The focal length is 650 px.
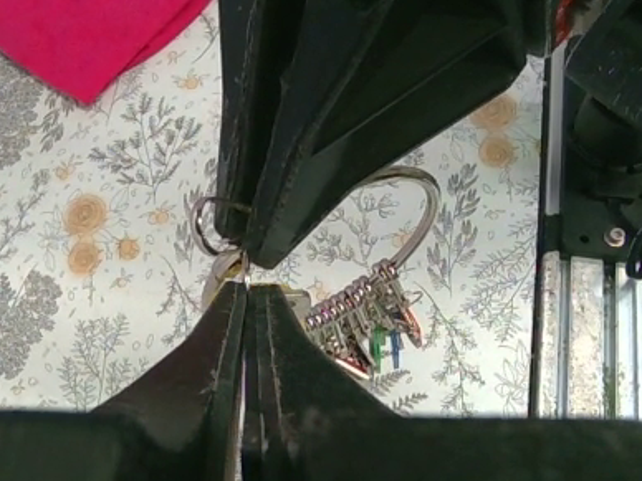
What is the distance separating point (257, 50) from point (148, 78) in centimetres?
50.7

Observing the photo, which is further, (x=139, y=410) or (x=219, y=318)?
(x=219, y=318)

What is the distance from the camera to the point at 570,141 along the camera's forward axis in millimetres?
509

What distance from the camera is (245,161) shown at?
0.143m

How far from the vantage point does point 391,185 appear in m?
0.526

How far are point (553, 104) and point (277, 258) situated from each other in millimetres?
444

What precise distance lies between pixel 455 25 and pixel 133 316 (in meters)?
0.416

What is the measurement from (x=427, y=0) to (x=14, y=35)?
0.604m

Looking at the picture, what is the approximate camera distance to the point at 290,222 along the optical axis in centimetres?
15.2

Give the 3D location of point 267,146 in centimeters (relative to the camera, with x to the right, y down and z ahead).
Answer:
(-1.2, -2.1, 14.2)

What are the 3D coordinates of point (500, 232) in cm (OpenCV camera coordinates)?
(13.5, -0.7, 50.2)

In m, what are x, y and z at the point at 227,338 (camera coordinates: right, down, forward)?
(-0.015, 0.016, 0.105)

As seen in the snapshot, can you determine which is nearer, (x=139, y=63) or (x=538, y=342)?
(x=538, y=342)

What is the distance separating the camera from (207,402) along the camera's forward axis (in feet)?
0.260

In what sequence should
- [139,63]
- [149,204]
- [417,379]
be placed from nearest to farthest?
[417,379] → [149,204] → [139,63]

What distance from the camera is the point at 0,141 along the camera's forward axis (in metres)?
0.582

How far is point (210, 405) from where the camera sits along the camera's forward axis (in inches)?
3.07

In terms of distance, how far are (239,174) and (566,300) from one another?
1.276ft

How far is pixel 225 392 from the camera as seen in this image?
0.276 ft

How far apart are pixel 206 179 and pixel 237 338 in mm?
450

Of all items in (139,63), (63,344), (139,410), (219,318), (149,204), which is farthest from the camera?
(139,63)

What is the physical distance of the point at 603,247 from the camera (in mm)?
480

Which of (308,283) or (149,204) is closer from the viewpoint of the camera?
(308,283)
